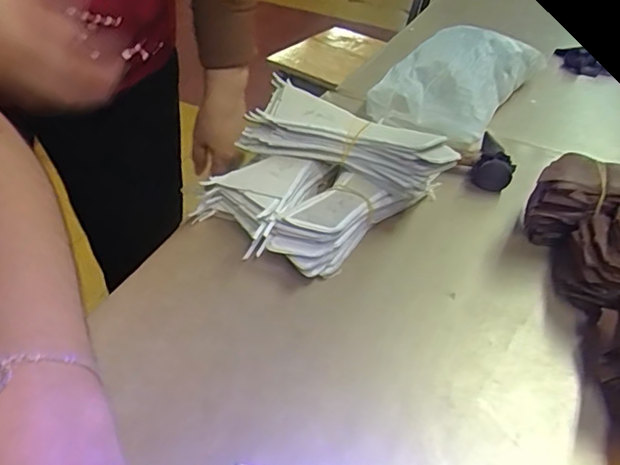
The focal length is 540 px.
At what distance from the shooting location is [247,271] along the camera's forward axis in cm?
43.4

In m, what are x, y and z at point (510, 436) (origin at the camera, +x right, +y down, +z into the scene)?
(0.125, 0.127, 0.338)

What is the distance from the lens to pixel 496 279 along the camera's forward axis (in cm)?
44.2

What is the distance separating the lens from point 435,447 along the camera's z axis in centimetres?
32.9

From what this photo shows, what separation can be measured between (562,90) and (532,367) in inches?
20.49

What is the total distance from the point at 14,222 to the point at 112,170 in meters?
0.77

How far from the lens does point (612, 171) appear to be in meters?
0.45

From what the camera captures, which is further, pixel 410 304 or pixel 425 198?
pixel 425 198

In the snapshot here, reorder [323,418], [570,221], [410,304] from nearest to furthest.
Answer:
[323,418]
[410,304]
[570,221]

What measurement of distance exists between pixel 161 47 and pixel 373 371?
0.44 metres

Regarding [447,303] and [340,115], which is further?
[340,115]

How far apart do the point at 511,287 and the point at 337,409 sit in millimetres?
187

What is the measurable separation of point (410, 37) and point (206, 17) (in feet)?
1.26

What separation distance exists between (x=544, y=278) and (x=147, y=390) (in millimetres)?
324

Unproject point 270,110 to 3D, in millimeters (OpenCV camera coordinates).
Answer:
(-36, -113, 500)

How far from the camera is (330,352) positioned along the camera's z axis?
38.0 cm

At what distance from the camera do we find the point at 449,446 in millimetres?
330

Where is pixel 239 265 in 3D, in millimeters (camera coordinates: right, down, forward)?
(-57, 27, 437)

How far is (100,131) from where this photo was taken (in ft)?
3.12

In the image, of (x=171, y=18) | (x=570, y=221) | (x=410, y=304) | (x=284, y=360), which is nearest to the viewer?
(x=284, y=360)

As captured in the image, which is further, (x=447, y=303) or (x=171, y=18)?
(x=171, y=18)

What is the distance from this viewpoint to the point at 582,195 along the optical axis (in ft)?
1.45

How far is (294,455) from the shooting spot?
31.4 centimetres
